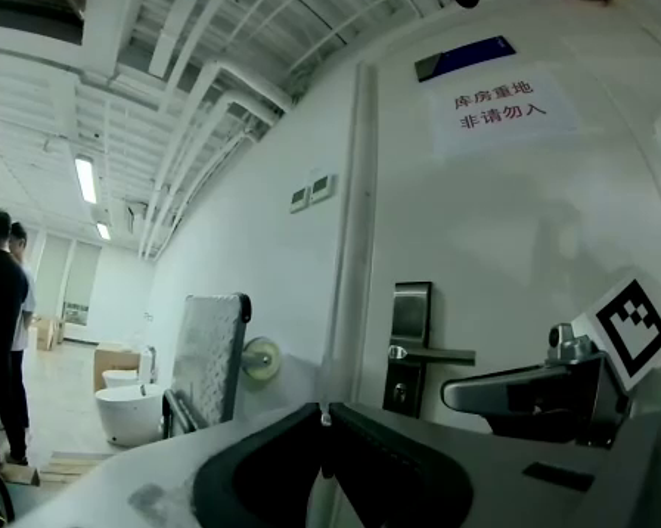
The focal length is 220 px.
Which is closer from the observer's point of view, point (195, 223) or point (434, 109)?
point (434, 109)

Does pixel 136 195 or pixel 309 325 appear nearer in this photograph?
pixel 309 325

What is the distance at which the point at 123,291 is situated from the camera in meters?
3.683

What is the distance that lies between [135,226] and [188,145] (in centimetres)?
278.1

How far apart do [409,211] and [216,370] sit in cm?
59.9

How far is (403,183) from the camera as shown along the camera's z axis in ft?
1.595

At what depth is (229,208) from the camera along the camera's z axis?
1365 mm

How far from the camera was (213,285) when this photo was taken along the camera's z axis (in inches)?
46.82

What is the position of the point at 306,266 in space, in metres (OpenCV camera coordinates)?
(-0.073, 0.006, 0.666)

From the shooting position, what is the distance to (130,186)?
7.608ft

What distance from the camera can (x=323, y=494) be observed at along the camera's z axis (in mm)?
357

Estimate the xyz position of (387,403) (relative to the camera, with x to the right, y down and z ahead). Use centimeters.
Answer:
(10.5, 24.6, 34.6)

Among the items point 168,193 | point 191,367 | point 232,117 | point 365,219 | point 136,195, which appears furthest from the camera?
point 136,195

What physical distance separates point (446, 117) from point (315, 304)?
57.2 cm

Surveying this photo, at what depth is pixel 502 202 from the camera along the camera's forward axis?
339mm

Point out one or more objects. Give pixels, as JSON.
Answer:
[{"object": "lock plate", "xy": [410, 348]}]

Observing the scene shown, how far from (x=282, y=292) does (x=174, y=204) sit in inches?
98.66

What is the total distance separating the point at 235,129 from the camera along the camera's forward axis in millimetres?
1401
